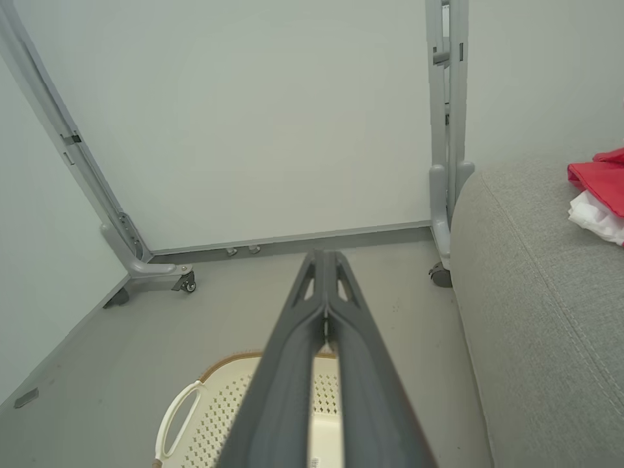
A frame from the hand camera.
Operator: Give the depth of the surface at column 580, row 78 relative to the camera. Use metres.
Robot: 0.65 m.
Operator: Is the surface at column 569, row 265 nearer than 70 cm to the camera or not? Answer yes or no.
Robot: Yes.
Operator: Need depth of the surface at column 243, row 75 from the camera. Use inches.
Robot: 30 in.
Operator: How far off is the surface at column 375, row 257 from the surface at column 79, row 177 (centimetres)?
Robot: 85 cm.
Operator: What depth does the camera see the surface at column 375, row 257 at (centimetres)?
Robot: 91 cm.
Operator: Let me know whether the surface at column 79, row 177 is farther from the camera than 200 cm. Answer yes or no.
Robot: No.
